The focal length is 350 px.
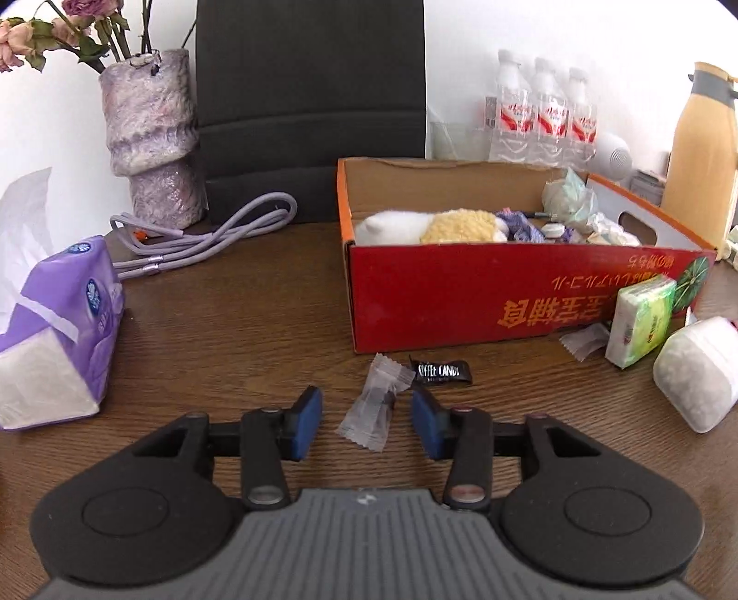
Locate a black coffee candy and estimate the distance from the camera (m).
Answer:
(440, 372), 0.180 m

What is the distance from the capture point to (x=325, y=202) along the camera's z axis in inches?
14.77

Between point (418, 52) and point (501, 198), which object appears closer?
point (418, 52)

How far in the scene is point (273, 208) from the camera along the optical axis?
349 mm

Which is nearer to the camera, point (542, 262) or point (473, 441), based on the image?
point (473, 441)

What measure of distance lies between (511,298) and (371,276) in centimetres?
8.3

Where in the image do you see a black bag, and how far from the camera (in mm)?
[309, 92], 311 mm

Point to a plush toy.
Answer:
(429,226)

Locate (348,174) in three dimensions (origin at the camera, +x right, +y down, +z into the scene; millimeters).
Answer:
(-20, -144, 350)

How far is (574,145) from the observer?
15.99 inches

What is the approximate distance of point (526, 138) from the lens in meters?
0.402

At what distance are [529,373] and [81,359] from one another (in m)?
0.263

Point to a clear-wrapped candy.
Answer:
(372, 408)

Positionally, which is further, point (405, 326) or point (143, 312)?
point (143, 312)

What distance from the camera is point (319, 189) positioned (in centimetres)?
36.8

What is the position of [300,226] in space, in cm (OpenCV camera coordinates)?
(-7.5, -9.1, 37.1)

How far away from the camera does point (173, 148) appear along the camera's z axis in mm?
329

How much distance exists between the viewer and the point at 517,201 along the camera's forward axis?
1.237ft

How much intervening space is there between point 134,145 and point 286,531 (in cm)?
42.8

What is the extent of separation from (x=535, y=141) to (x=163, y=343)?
0.501m

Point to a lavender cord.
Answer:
[209,239]

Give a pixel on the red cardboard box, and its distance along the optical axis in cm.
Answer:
(508, 295), 18.4 cm

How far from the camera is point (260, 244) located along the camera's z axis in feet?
1.108
